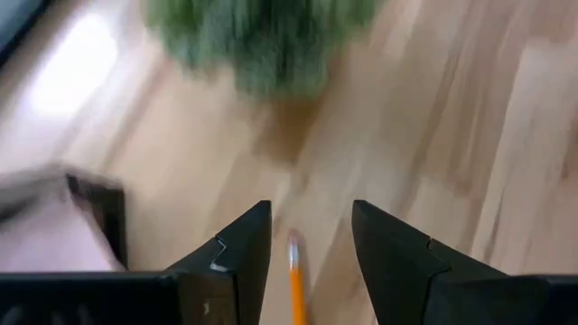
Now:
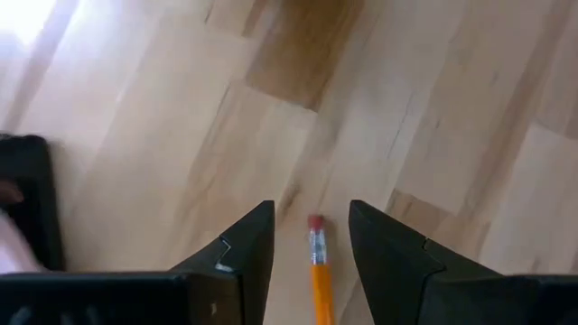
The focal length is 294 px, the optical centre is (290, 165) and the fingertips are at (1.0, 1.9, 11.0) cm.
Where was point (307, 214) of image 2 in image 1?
[289, 228]
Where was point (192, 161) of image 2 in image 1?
[213, 203]
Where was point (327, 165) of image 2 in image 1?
[299, 204]
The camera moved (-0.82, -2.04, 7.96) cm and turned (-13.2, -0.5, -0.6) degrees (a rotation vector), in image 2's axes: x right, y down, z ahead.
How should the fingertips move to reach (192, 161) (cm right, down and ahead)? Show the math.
In image 1: (213, 203)
Lens distortion: small
With the camera's turn undone = (213, 203) rotated by (13.2, 0.5, 0.6) degrees = (216, 134)
Disparity in y = 134 - 161 = -27 px
Pixels from centre = 134 - 165 = -31 px
Depth = (focal length · move down - pixels from centre · move ahead) / disparity = (294 · (-2.04) - (-31) · 7.96) / (-27) = (-599.76 - (-246.76)) / (-27) = -353 / (-27) = 13.1 cm
Right of the camera = (x - centre x) · depth / focal length = (192 - 290) · 13.1 / 294 = -4.4 cm
Down from the camera = (y - centre y) · depth / focal length = (161 - 165) · 13.1 / 294 = -0.2 cm
From the fingertips = (right, down, depth) - fingertips = (-4.4, -0.2, 13.1) - (1.0, 1.9, 11.0) = (-5.4, -2.1, 2.1) cm
Would closing now pinch that exact spot? no
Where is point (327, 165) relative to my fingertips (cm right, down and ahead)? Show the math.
In image 1: (299, 204)
Lens distortion: small
With the camera's turn undone = (299, 204) rotated by (13.2, 0.5, 0.6) degrees = (301, 136)
Disparity in y = 136 - 165 = -29 px
Pixels from centre = 136 - 165 = -29 px
Depth = (focal length · move down - pixels from centre · move ahead) / disparity = (294 · (-2.04) - (-29) · 7.96) / (-29) = (-599.76 - (-230.84)) / (-29) = -368.92 / (-29) = 12.7 cm
Right of the camera = (x - centre x) · depth / focal length = (327 - 290) · 12.7 / 294 = 1.6 cm
Down from the camera = (y - centre y) · depth / focal length = (165 - 165) · 12.7 / 294 = 0.0 cm
From the fingertips = (right, down, depth) - fingertips = (1.6, 0.0, 12.7) - (1.0, 1.9, 11.0) = (0.6, -1.9, 1.7) cm
Would closing now pinch that exact spot? no
